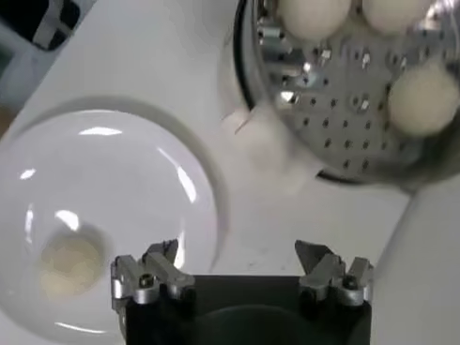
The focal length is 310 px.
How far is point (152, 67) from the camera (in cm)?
45.0
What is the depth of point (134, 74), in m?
0.445
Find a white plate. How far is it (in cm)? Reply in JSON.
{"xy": [98, 173], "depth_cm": 43.0}
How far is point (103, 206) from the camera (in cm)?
43.3
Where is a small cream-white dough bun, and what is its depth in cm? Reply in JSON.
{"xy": [314, 18], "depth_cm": 31.0}
